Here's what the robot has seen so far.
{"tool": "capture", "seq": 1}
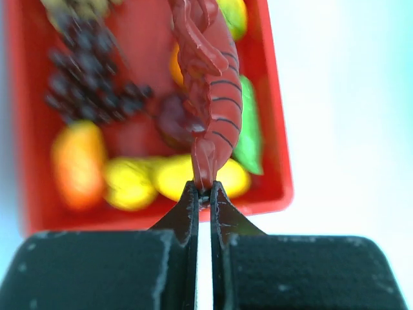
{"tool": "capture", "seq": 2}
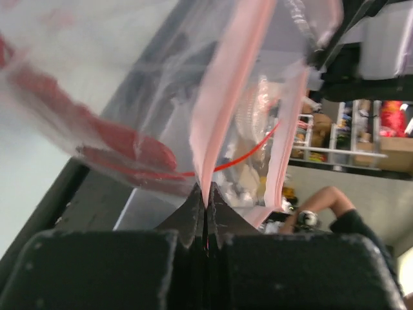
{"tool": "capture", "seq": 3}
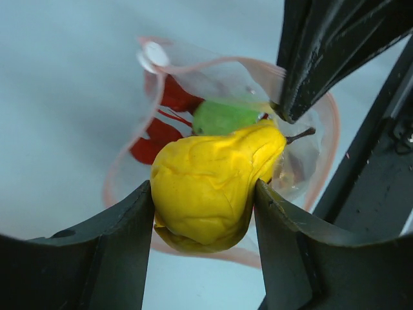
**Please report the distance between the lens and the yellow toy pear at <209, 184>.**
12.6 cm

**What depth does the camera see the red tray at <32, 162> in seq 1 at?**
26.5 cm

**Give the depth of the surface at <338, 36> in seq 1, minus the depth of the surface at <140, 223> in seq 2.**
-18.4 cm

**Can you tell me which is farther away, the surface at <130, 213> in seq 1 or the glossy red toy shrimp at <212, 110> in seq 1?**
The surface at <130, 213> in seq 1

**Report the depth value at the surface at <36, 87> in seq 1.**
28.5 cm

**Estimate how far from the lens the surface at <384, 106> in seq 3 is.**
46.6 cm

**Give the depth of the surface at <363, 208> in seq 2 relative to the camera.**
311.7 cm

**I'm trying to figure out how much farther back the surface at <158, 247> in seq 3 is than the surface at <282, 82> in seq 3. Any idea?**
26.8 cm

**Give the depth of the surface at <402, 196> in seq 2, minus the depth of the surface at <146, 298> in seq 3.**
252.1 cm

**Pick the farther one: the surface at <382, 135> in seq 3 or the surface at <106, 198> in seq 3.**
The surface at <382, 135> in seq 3

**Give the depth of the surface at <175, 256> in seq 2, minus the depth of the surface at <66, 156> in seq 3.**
-34.6 cm

